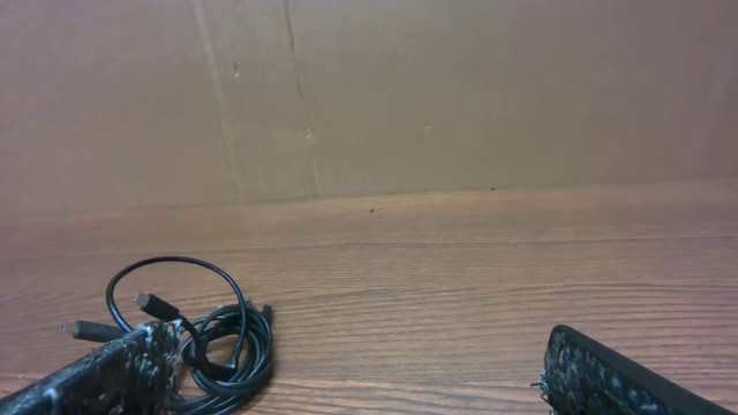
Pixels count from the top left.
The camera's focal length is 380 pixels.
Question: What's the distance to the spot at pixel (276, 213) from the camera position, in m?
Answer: Looks like 0.618 m.

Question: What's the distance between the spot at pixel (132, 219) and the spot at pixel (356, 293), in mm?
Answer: Approximately 492 mm.

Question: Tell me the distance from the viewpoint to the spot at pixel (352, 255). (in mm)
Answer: Somewhere near 476 mm.

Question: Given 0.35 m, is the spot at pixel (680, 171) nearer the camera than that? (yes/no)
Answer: no

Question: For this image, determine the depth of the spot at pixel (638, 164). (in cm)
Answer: 56.9 cm.

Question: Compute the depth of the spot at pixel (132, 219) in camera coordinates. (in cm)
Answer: I'd estimate 66.8 cm.

